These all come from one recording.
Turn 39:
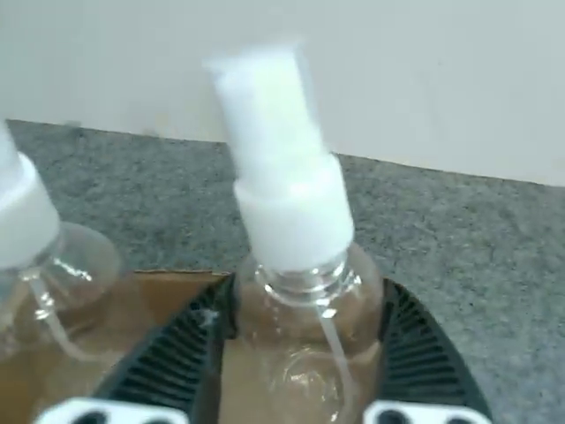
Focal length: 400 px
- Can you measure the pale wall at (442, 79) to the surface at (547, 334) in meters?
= 0.150
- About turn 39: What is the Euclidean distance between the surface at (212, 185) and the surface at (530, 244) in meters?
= 0.200
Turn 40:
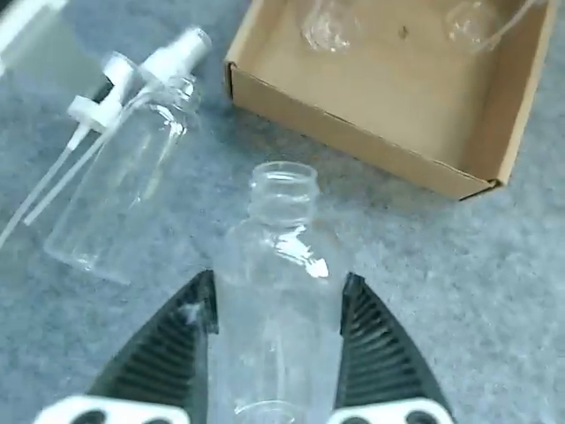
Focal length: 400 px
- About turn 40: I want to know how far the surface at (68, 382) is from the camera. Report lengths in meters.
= 0.197
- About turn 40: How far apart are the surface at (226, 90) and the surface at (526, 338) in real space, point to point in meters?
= 0.219
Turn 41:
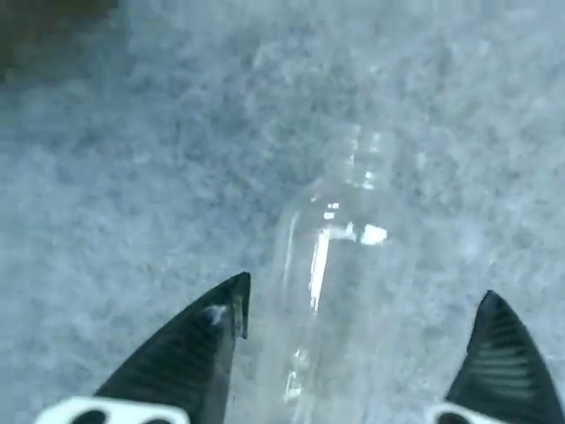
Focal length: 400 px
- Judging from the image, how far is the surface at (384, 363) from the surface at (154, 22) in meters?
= 0.144
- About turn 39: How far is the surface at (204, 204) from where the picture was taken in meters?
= 0.256
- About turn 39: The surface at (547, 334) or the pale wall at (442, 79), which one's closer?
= surface at (547, 334)
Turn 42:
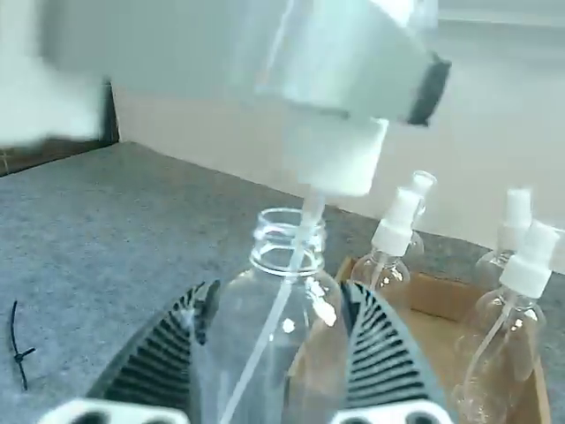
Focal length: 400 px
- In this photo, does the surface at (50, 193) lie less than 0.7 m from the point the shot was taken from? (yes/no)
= Yes
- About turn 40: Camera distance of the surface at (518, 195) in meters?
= 0.244
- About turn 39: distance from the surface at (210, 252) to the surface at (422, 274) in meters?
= 0.120
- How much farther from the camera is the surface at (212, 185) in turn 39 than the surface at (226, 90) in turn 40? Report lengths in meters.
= 0.047
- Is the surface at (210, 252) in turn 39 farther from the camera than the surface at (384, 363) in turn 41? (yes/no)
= Yes
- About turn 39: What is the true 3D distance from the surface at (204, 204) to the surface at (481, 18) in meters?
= 0.191
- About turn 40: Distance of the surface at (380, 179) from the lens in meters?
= 0.236
